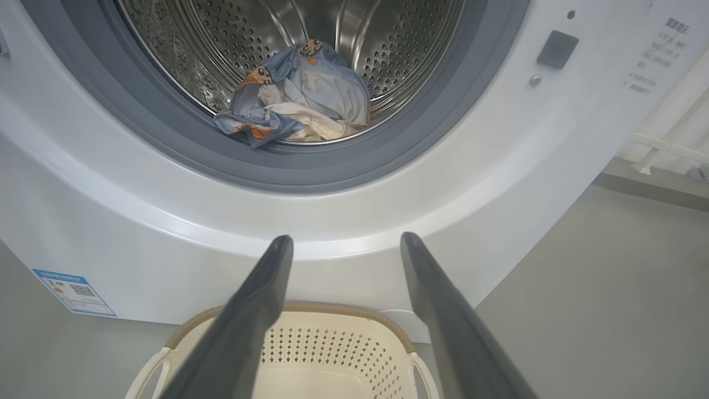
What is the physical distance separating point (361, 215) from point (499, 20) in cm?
19.2

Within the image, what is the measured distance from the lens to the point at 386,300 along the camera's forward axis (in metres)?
0.350

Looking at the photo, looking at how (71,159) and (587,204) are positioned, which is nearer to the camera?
(71,159)

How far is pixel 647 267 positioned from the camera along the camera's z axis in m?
0.716

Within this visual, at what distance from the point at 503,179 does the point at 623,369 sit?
55.5cm

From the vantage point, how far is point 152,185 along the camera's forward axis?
24.4 cm

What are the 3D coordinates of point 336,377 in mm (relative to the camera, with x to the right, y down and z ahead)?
(-28, 272, 397)

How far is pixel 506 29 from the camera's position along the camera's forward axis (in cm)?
17.2

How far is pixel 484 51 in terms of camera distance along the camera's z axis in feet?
0.592

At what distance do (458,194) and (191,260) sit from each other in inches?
11.19

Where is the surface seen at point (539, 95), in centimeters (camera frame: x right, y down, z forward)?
(13.9, -7.5, 20.0)

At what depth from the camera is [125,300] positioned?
0.336 metres

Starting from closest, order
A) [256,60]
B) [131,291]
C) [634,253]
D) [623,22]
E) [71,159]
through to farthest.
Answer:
[623,22] < [71,159] < [131,291] < [256,60] < [634,253]

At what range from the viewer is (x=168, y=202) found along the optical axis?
0.843ft

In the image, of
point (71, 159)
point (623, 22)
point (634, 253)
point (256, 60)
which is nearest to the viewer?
point (623, 22)

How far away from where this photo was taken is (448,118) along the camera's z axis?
0.211m

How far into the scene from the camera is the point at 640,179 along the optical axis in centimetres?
110.4

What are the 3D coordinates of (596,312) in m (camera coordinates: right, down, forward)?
(0.525, 0.258, 0.564)

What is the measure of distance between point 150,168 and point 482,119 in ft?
0.939

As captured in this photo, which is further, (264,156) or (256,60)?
(256,60)

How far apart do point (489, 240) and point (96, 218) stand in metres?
0.385

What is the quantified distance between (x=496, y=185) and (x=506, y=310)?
418 mm

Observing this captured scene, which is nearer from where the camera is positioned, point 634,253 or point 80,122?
point 80,122
